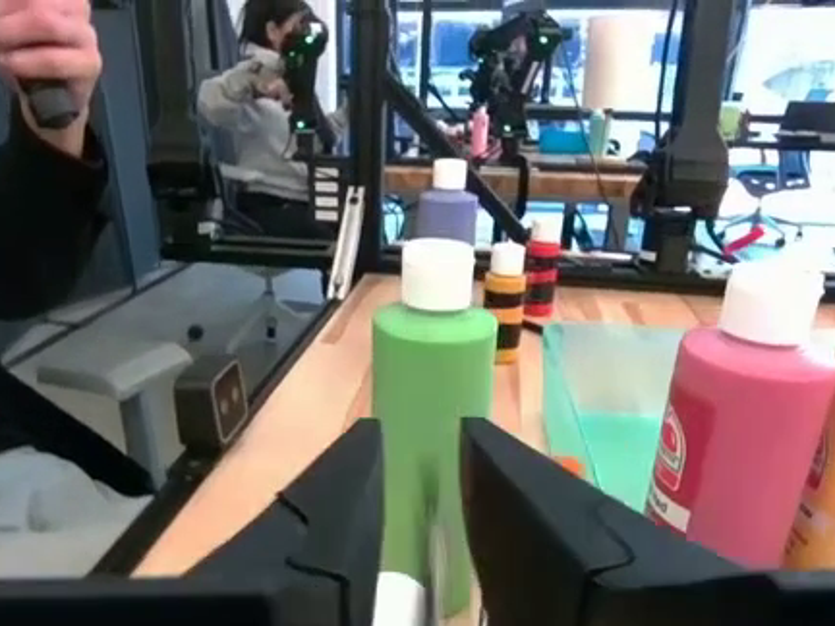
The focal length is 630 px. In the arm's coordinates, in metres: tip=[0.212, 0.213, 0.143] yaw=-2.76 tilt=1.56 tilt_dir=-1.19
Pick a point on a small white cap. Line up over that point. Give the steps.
Small white cap: at (397, 623)
Where the gripper would land: below the picture
Error right in the picture ≈ -0.009 m
Error up in the picture ≈ 0.022 m
Picture right, in the arm's axes = (cos(yaw), sin(yaw)) = (cos(-2.76), sin(-2.76)) = (-0.928, -0.372)
Picture up, in the arm's axes = (-sin(yaw), cos(yaw)) = (0.372, -0.928)
Move = error right * picture right + error up * picture up = -0.009 * (-0.928, -0.372) + 0.022 * (0.372, -0.928) = (0.017, -0.017) m
Target = tip + move = (0.212, 0.213) + (0.017, -0.017) = (0.229, 0.196) m
Distance to move = sqrt(0.017^2 + (-0.017)^2) = 0.024 m
Lined up before moving (within 0.02 m)? 0.024 >= 0.02, so no
